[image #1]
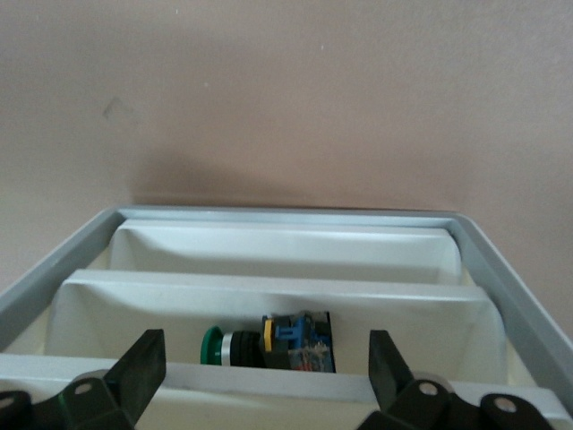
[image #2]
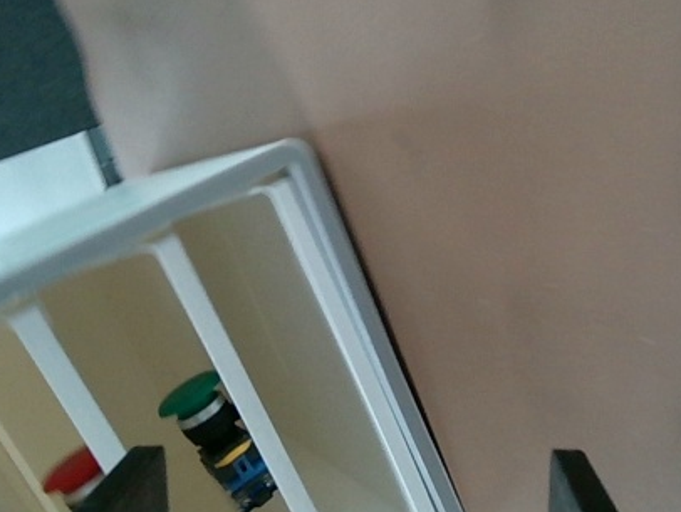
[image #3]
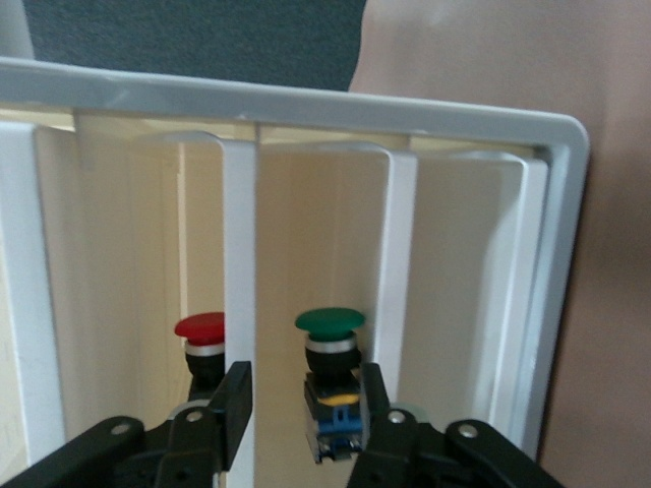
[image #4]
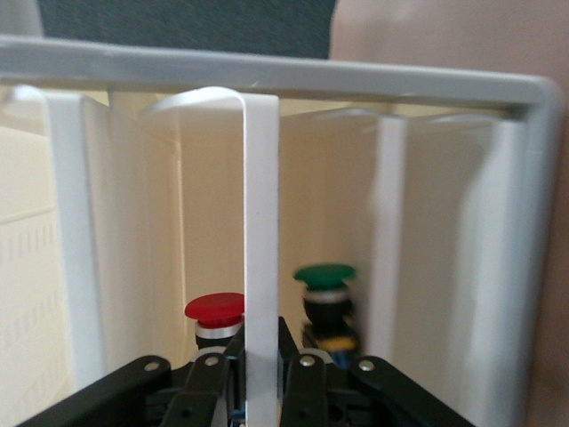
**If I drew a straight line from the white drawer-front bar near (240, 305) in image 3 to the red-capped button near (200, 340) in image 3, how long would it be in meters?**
0.080

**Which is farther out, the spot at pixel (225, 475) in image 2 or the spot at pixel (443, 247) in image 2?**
spot at pixel (225, 475) in image 2

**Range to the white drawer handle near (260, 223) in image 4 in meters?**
0.118

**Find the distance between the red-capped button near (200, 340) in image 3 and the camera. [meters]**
0.223

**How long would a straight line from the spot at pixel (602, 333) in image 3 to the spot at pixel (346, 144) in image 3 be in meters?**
0.141

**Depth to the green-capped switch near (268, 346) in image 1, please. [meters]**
0.192

